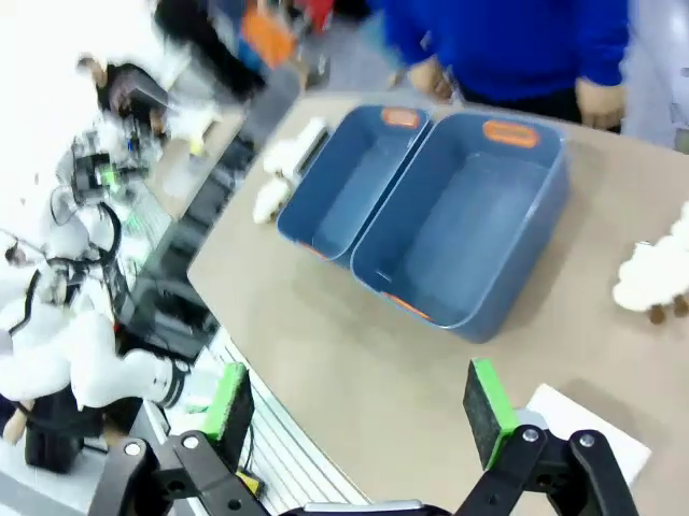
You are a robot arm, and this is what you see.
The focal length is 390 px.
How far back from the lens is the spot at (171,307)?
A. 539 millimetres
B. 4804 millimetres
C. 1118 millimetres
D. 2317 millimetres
D.
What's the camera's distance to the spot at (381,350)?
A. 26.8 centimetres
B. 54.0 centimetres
B.
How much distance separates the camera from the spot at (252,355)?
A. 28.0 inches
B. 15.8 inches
A.
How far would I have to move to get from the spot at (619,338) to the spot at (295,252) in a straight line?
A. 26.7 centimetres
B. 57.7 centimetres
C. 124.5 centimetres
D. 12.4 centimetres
B.
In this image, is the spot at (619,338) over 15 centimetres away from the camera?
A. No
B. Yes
B.
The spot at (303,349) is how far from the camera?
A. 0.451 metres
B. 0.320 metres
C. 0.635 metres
C.
